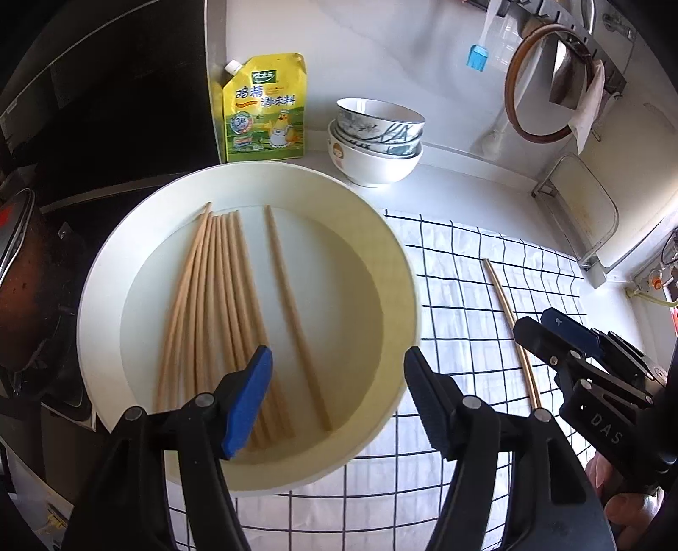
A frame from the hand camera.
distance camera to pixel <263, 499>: 6.2 inches
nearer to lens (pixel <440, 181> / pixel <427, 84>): pixel <427, 84>
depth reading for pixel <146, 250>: 8.8 inches
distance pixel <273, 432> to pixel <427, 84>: 19.2 inches
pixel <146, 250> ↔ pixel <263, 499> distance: 10.7 inches
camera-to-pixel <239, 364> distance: 7.6 inches
